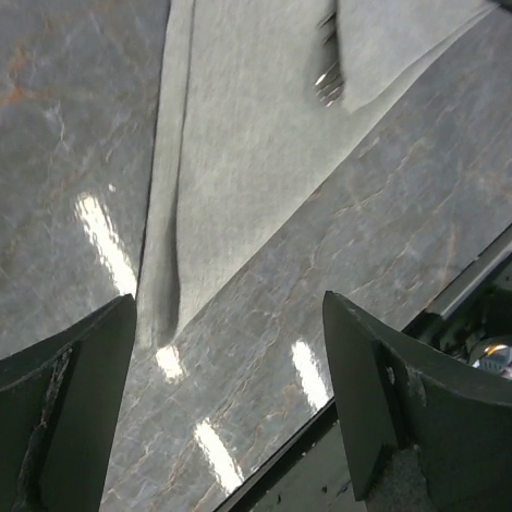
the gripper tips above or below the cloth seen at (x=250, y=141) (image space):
below
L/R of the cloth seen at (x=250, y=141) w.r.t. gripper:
right
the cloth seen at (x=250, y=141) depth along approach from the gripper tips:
6 inches
